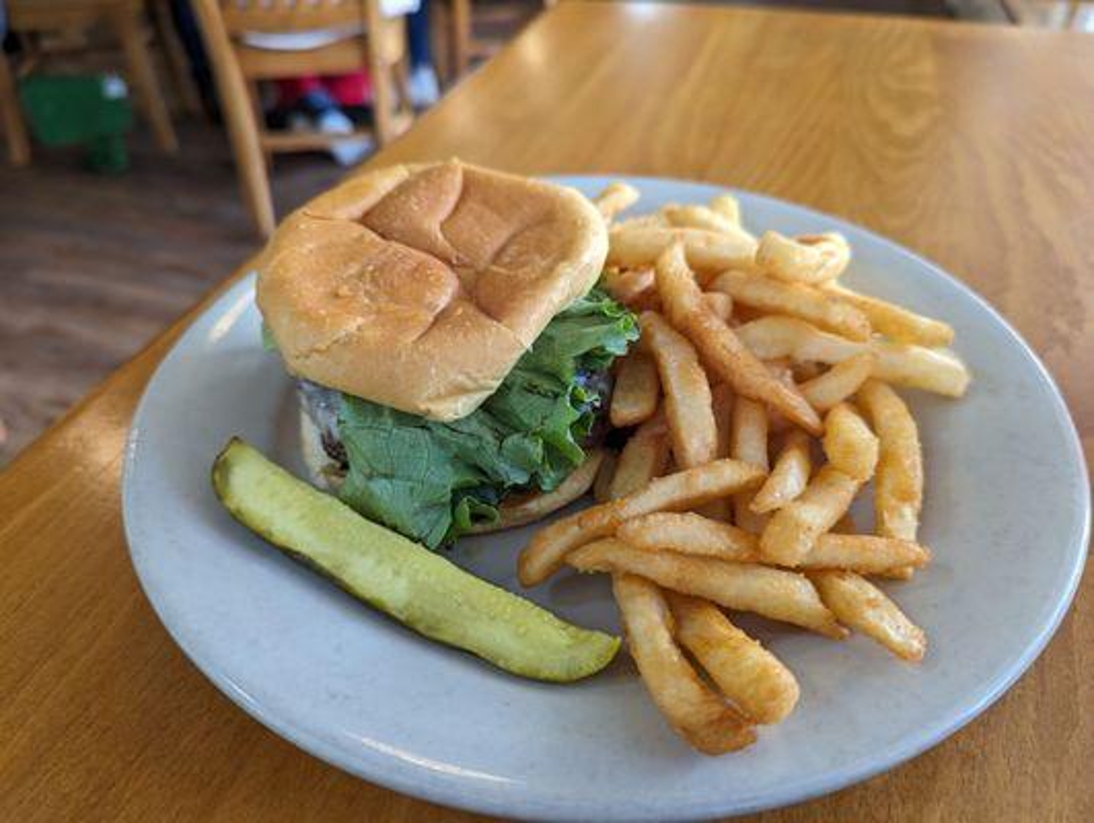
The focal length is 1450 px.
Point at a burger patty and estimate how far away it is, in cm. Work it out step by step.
Pixel: (330, 410)
Endpoints: (309, 414), (609, 402)
Size in pixels = sqrt((609 - 309)^2 + (414 - 402)^2) = 300 px
Physical size ≈ 9.4 cm
Depth = focal length * physical size / size in pixels = 1450 * 9.4 / 300 = 45.4 cm
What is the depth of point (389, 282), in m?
0.447
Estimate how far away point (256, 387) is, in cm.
47.9
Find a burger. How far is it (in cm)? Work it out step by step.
Pixel: (443, 342)
Endpoints: (422, 165), (467, 531)
Size in pixels = sqrt((467 - 422)^2 + (531 - 165)^2) = 369 px
Physical size ≈ 11.3 cm
Depth = focal length * physical size / size in pixels = 1450 * 11.3 / 369 = 44.4 cm
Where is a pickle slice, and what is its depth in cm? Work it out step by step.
Pixel: (402, 575)
Endpoints: (212, 472), (591, 673)
Size in pixels = sqrt((591 - 212)^2 + (673 - 472)^2) = 429 px
Physical size ≈ 11.7 cm
Depth = focal length * physical size / size in pixels = 1450 * 11.7 / 429 = 39.5 cm
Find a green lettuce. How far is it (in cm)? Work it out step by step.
Pixel: (488, 437)
Endpoints: (358, 511), (636, 336)
Size in pixels = sqrt((636 - 358)^2 + (511 - 336)^2) = 328 px
Physical size ≈ 10.0 cm
Depth = focal length * physical size / size in pixels = 1450 * 10.0 / 328 = 44.2 cm
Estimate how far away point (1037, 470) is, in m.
0.426
